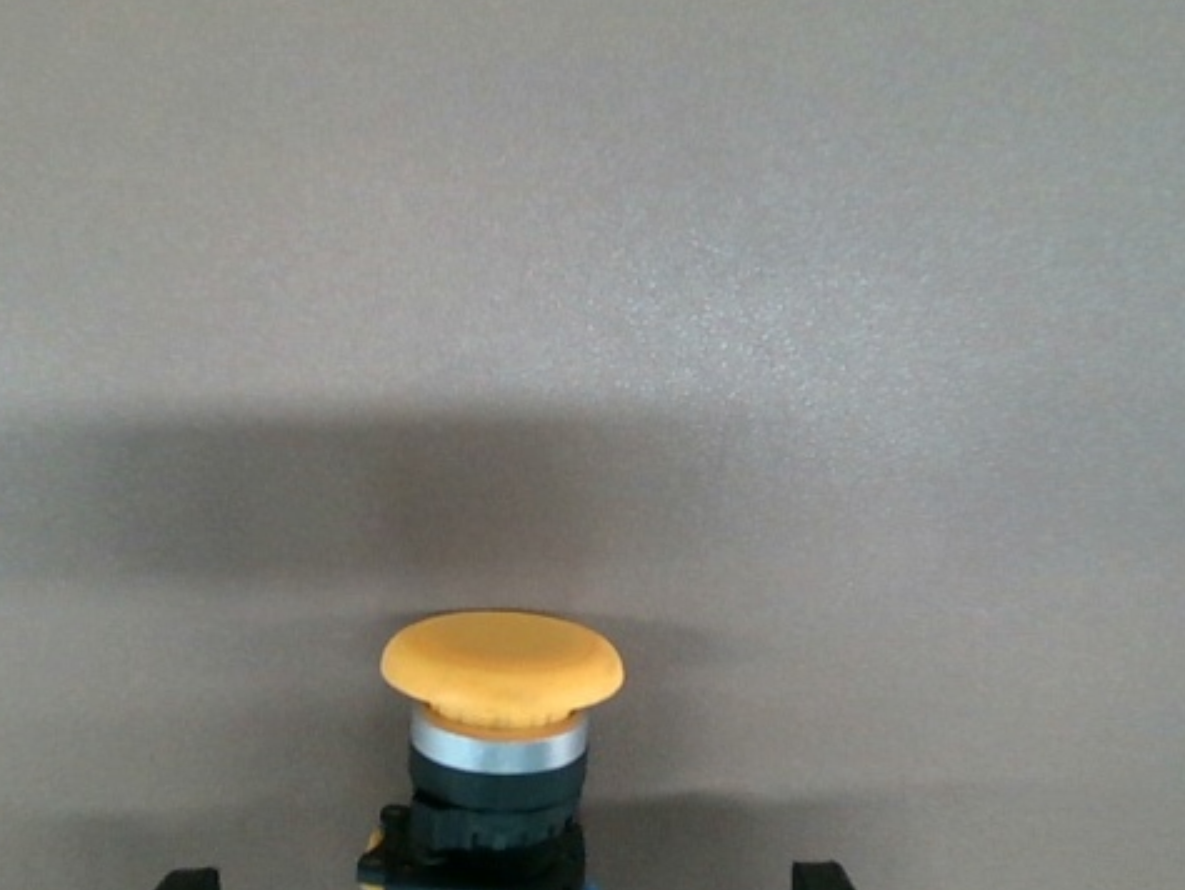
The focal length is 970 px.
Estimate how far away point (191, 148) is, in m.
0.17
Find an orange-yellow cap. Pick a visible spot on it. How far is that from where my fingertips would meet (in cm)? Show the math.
Where the fingertips would meet: at (507, 883), depth ≈ 16.4 cm
Orange-yellow cap: at (506, 676), depth ≈ 15.7 cm
Forward = object depth - fingertip depth = 15.7 - 16.4 = -0.7 cm
Right of the fingertips ≈ 0.0 cm
Down from the fingertips ≈ -3.6 cm
Straight-line distance = √(forward² + right² + down²) = √((-0.7)² + 0.0² + (-3.6)²) = 3.7 cm
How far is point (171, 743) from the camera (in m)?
0.18
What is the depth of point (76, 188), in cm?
16.6
